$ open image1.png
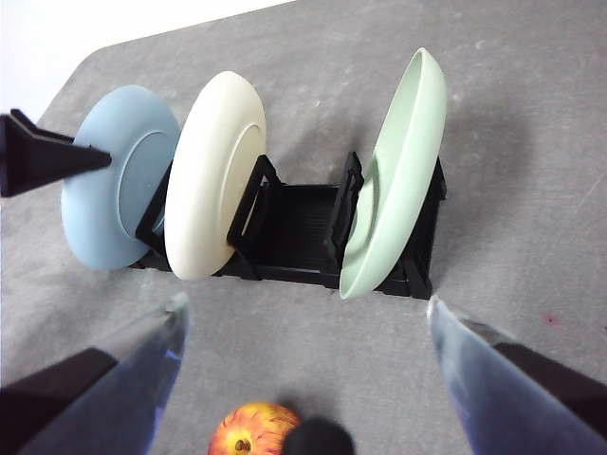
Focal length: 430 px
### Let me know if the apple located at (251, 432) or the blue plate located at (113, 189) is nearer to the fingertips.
The apple.

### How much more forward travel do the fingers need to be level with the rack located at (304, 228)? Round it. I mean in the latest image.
32 cm.

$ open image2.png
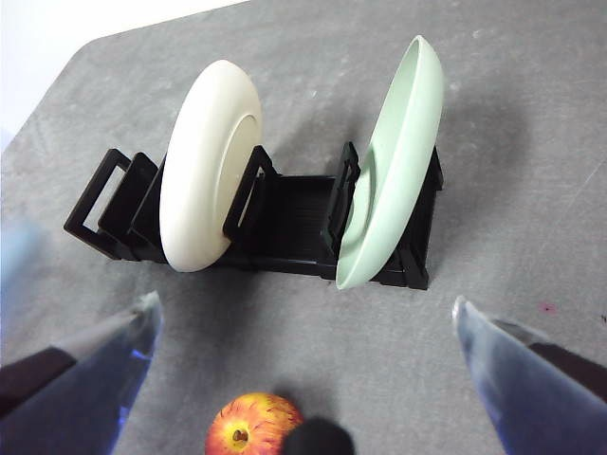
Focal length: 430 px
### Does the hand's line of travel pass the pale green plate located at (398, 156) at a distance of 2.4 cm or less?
No.

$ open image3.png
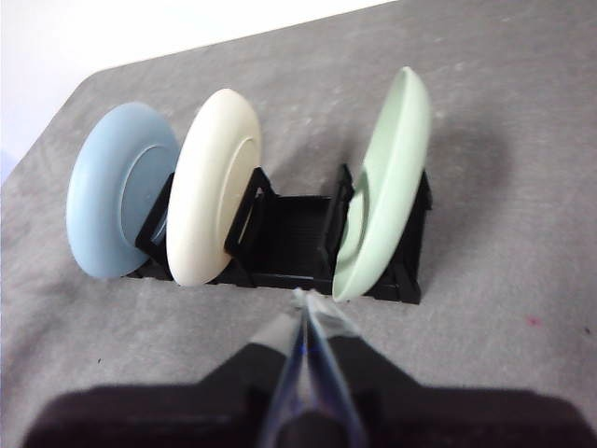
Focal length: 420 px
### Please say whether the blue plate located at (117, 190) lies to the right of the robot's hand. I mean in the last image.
No.

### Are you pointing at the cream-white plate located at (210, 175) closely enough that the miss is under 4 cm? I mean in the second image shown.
No.

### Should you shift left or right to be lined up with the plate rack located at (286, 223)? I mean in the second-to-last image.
Left.

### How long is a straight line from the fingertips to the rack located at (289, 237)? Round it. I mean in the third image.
35 cm.

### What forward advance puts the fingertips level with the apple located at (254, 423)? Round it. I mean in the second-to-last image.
12 cm.

